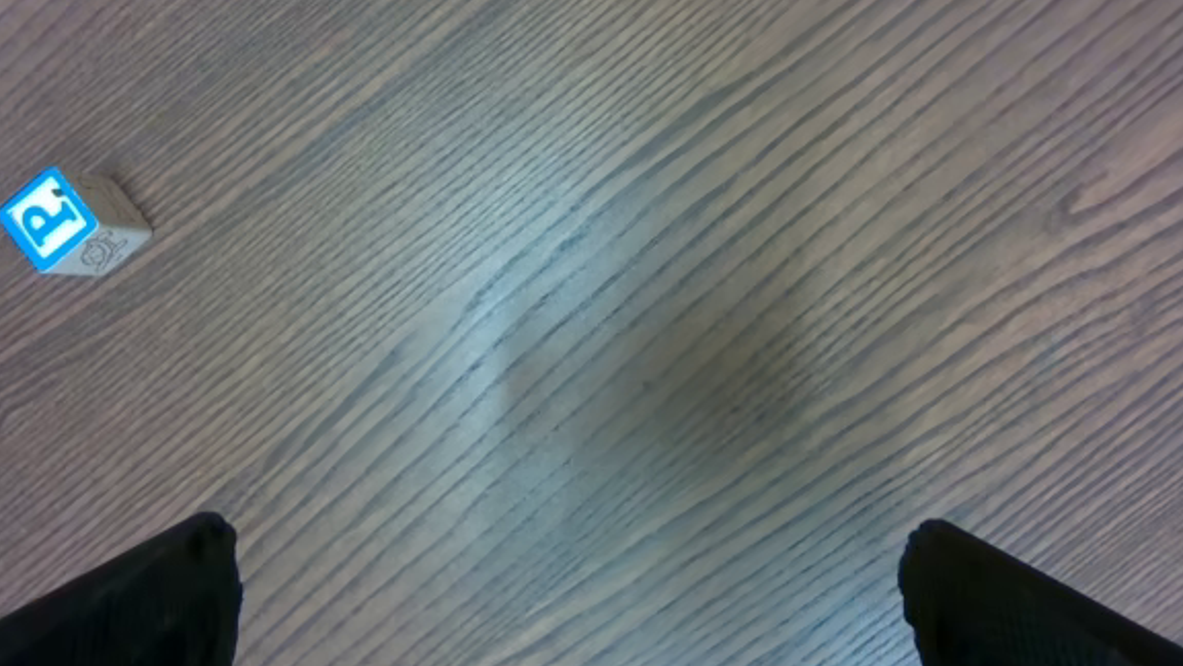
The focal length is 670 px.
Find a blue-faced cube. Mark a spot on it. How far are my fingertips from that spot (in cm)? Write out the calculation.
Where the fingertips would meet: at (584, 552), depth ≈ 9.5 cm
Blue-faced cube: at (72, 220), depth ≈ 24.9 cm
Ahead = object depth - fingertip depth = 24.9 - 9.5 = 15.4 cm
Right of the fingertips ≈ -19.3 cm
Down from the fingertips ≈ -6.8 cm
Straight-line distance = sqrt(ahead^2 + right^2 + down^2) = sqrt(15.4^2 + (-19.3)^2 + (-6.8)^2) = 25.6 cm
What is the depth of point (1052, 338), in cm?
25.9
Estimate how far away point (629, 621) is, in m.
0.270
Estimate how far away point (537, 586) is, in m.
0.272
